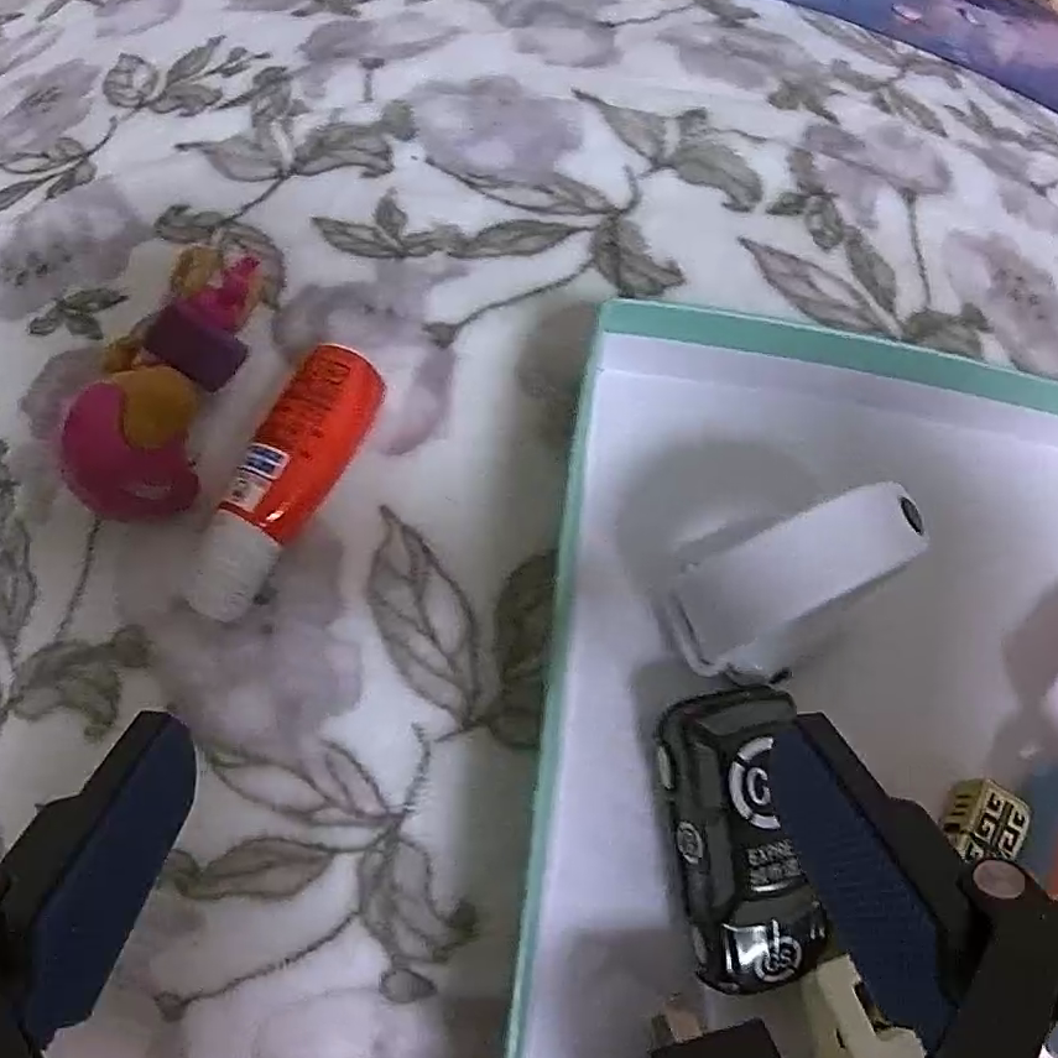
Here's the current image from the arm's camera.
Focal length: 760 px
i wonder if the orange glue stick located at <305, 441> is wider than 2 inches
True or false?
false
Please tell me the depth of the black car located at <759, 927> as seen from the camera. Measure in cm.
approximately 13.8 centimetres
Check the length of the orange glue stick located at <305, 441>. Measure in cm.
approximately 7.7 centimetres
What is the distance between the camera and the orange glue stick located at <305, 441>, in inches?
approximately 7.2 inches
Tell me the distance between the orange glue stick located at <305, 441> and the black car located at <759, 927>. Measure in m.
approximately 0.155 metres
